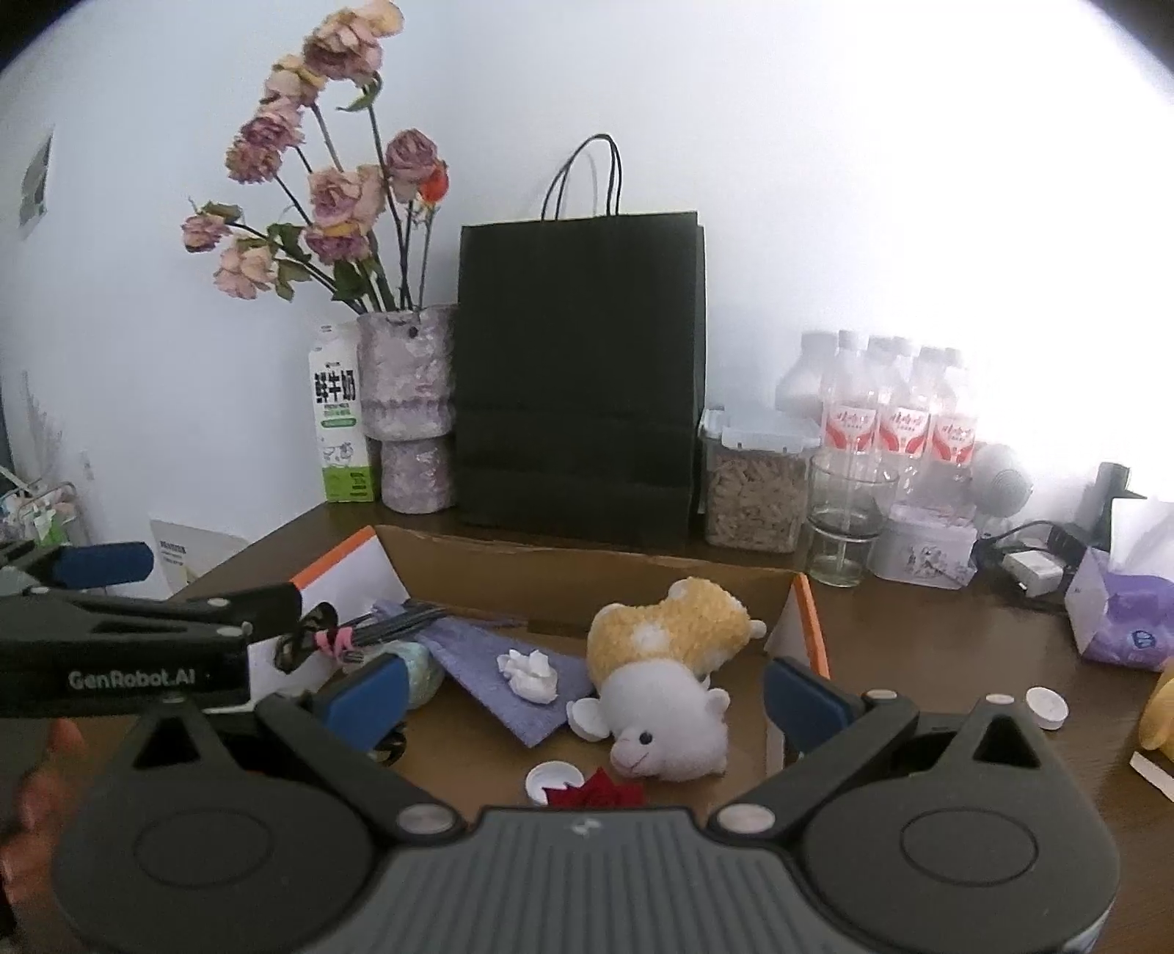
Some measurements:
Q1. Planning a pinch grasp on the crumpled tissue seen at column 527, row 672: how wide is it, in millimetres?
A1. 28mm

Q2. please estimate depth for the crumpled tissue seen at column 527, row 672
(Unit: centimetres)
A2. 32.3cm

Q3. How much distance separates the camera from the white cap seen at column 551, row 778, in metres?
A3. 0.268m

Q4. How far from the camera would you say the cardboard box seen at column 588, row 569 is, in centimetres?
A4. 38.6cm

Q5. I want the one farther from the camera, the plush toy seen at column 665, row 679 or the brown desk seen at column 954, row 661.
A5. The brown desk

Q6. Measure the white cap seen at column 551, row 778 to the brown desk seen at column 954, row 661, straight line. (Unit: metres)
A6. 0.325m

